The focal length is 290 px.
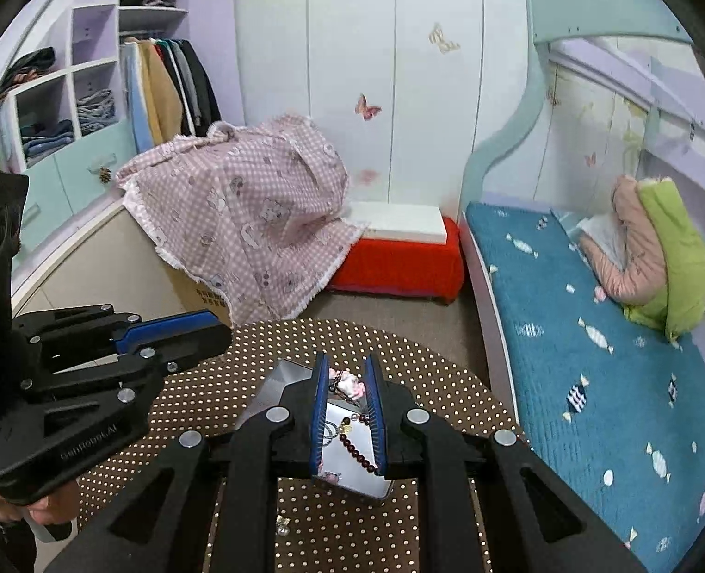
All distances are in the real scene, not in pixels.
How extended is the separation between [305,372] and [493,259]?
948 mm

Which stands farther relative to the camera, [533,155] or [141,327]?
[533,155]

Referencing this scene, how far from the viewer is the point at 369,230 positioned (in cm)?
123.3

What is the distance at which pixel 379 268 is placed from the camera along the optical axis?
127.9 cm

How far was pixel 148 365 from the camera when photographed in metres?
0.09

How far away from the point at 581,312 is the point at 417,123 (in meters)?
1.05

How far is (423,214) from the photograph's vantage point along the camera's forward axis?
1.32 m

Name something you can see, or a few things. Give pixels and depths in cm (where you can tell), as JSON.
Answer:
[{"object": "pink flower ornament", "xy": [349, 382]}, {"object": "small earring", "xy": [282, 528], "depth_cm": 18.8}, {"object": "jewelry box", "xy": [271, 392], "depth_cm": 24.3}, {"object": "dark red bead bracelet", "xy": [355, 452]}]

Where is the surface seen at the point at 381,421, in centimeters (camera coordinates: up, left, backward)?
(-4.0, -0.9, -7.7)

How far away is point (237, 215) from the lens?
29.43 inches

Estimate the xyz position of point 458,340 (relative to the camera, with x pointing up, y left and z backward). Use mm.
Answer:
(-245, -484, -1230)

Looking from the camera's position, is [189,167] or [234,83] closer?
[189,167]

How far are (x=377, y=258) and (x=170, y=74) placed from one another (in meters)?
1.25

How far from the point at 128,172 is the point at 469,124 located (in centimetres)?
145.0

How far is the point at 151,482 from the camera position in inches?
1.69

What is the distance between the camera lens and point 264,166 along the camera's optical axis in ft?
2.68

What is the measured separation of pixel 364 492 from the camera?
0.565 ft

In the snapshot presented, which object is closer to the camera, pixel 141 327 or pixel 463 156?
pixel 141 327
